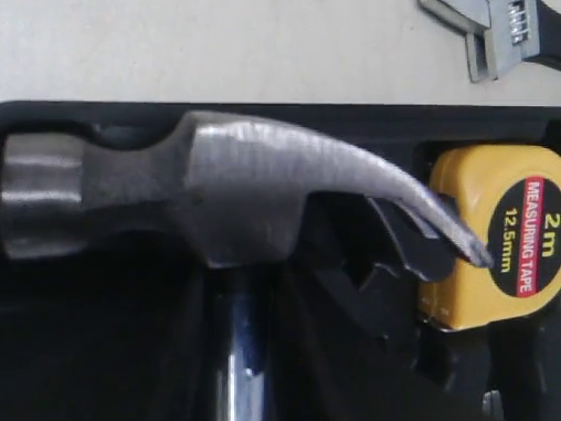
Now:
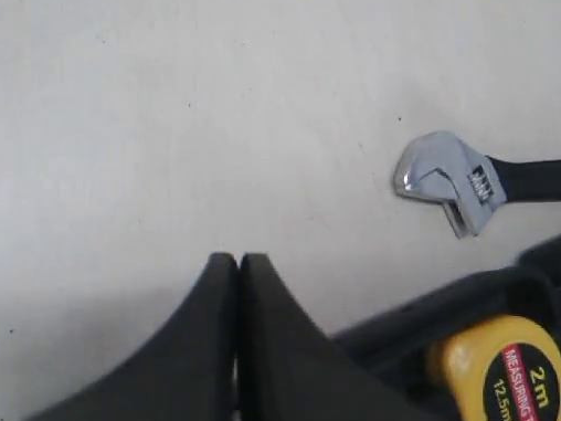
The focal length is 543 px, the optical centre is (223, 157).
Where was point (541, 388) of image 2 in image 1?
[551, 236]
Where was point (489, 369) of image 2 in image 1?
[507, 193]
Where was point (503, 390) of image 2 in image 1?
[513, 221]
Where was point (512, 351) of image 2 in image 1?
[537, 185]
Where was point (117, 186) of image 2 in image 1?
out of view
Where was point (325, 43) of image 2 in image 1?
out of view
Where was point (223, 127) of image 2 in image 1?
out of view
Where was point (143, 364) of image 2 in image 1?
on the gripper
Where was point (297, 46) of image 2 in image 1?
out of view
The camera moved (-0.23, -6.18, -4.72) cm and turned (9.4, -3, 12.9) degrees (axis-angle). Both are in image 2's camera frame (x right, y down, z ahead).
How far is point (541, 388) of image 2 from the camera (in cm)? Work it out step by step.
Same point in image 1: (551, 236)
Lens distortion: small
Without the rotation = (551, 236) rotated by (-9.4, 3, -12.9) degrees = (621, 249)
Disparity in y = 249 − 388 = -139 px
Pixels from centre = 249 − 157 = 92 px
Depth = (focal length × move down − pixels from centre × move ahead) / disparity = (543 × (-6.18) − 92 × (-4.72)) / (-139) = (-3355.74 − (-434.24)) / (-139) = -2921.5 / (-139) = 21.0 cm
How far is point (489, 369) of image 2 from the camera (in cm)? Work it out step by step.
Same point in image 1: (507, 193)
Lens distortion: small
Without the rotation = (507, 193) rotated by (-9.4, 3, -12.9) degrees = (560, 215)
Disparity in y = 215 − 369 = -154 px
Pixels from centre = 215 − 157 = 58 px
Depth = (focal length × move down − pixels from centre × move ahead) / disparity = (543 × (-6.18) − 58 × (-4.72)) / (-154) = (-3355.74 − (-273.76)) / (-154) = -3081.98 / (-154) = 20.0 cm
